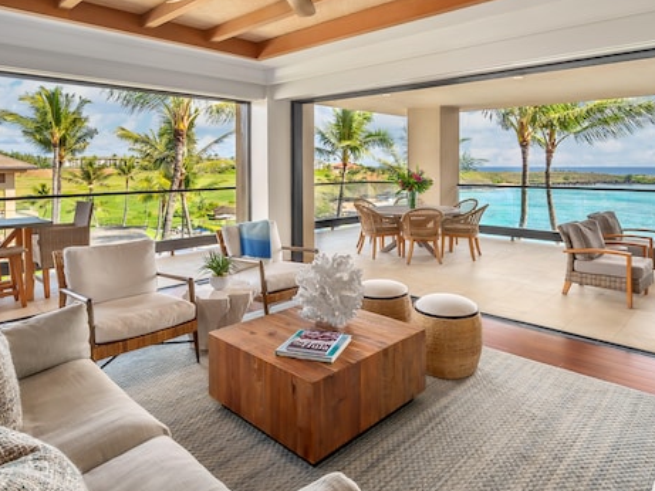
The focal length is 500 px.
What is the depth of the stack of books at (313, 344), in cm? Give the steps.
Edges: (275, 353), (351, 337)
True size ≈ 39.8 cm
Apparent size = √((351 − 275)² + (353 − 337)²) = 78 px
Distance from the camera = focal length × true size ÷ apparent size = 500 × 39.8 ÷ 78 = 255.1 cm
